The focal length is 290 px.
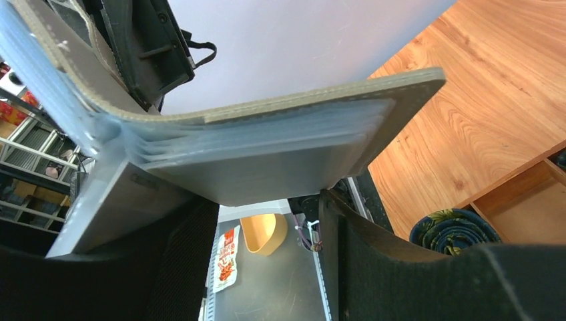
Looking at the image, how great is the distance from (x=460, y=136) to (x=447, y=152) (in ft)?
0.100

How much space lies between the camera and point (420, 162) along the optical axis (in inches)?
18.29

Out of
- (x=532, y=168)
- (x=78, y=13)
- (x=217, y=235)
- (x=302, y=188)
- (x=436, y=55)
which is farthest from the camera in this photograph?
(x=217, y=235)

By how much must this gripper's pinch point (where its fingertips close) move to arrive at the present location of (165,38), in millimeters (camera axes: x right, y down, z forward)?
(-73, -101, 46)

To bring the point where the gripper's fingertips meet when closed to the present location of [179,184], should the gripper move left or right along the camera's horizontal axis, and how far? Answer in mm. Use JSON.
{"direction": "left", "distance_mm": 27}

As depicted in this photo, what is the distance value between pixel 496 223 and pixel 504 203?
0.085 feet

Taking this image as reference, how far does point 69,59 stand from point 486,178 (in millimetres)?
453

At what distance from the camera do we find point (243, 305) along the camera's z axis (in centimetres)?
63.3

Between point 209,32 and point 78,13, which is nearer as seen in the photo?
point 78,13

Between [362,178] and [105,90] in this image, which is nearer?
[105,90]

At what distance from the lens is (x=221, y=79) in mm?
662

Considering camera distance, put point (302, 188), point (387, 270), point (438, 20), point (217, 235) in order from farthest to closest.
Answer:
point (217, 235) > point (438, 20) > point (302, 188) > point (387, 270)

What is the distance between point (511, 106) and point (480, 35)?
0.165m

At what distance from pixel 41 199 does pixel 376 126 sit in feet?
16.443

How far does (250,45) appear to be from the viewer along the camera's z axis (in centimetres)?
61.4

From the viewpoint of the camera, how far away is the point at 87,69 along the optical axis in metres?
0.079

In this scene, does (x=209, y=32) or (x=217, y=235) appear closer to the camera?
(x=209, y=32)

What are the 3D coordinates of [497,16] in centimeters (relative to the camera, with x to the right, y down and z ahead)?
(36.2, -23.7, 47.5)

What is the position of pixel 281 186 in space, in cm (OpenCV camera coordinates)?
(0.1, 1.1, 11.7)

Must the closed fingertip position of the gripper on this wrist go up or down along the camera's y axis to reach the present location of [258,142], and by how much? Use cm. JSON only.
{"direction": "up", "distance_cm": 2.4}

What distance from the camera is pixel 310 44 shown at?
2.046 feet

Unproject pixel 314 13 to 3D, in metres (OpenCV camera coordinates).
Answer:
(0.070, -0.293, 0.580)

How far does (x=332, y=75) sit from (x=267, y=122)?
0.652m

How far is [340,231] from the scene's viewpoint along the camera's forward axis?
9.7cm

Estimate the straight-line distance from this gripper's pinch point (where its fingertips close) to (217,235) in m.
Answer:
0.755

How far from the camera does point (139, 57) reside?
16.2cm

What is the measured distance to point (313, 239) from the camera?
0.558m
